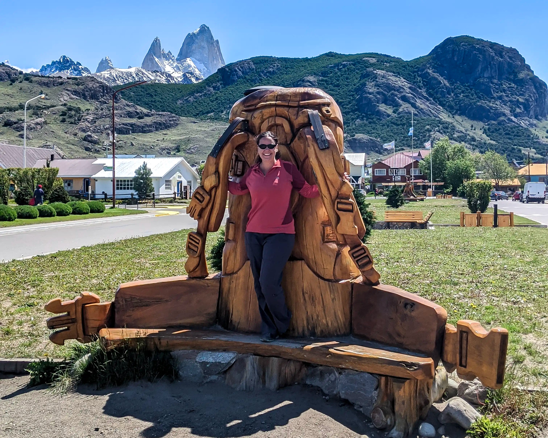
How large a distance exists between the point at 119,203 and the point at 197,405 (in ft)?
120

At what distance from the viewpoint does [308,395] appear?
10.9ft

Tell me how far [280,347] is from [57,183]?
89.2 feet

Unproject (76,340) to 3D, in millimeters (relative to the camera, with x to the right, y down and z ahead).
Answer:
(-1666, 1024, 4027)

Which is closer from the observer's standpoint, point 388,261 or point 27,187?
point 388,261

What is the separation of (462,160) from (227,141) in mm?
62538

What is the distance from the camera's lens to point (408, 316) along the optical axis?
3.29 metres

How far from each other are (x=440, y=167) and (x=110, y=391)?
7259 cm

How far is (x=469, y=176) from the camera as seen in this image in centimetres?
5838

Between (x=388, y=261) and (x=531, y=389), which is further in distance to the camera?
(x=388, y=261)

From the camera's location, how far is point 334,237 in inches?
148

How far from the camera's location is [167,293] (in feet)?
13.1

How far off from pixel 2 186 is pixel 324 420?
1085 inches

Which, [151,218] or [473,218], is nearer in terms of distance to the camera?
[473,218]

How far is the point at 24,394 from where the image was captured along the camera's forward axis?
356 cm

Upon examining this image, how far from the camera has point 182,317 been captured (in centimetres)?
399

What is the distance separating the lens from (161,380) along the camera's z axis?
139 inches

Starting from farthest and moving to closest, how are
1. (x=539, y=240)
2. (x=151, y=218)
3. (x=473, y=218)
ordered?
(x=151, y=218), (x=473, y=218), (x=539, y=240)

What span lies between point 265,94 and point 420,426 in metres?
2.68

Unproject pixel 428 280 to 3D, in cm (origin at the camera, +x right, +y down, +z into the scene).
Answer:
(240, 95, 739)

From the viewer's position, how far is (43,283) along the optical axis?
7.52 metres

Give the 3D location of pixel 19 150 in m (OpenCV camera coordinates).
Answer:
(-30.38, -8.20, 56.97)

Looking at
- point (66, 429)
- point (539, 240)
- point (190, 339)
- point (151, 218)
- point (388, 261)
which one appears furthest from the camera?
point (151, 218)
